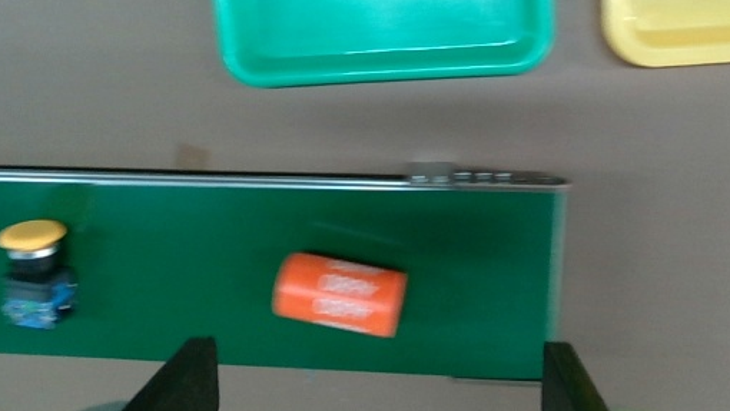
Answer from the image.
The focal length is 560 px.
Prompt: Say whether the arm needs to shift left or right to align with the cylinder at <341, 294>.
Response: left

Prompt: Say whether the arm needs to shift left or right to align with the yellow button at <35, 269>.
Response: left

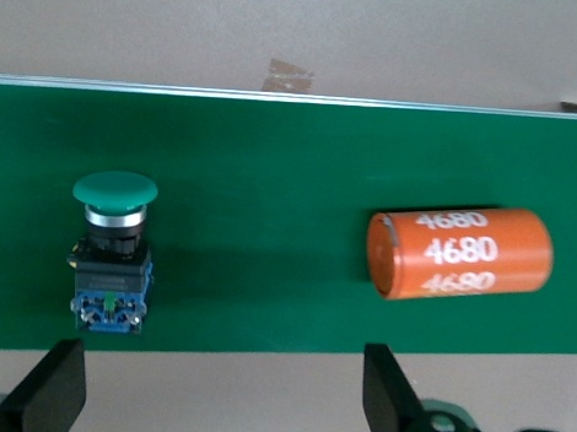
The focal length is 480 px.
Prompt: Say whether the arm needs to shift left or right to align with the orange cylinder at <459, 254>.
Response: right

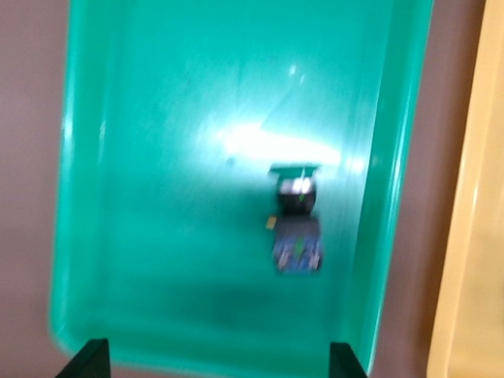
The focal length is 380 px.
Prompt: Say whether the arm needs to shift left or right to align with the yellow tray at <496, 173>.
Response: right

